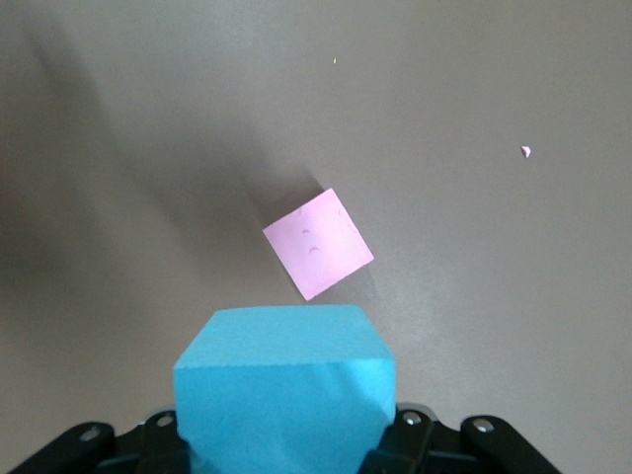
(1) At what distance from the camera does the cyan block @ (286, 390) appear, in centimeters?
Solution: 9.7 centimeters.
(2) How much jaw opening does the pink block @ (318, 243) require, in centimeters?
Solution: 6.0 centimeters.
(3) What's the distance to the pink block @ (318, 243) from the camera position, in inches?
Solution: 11.0 inches.
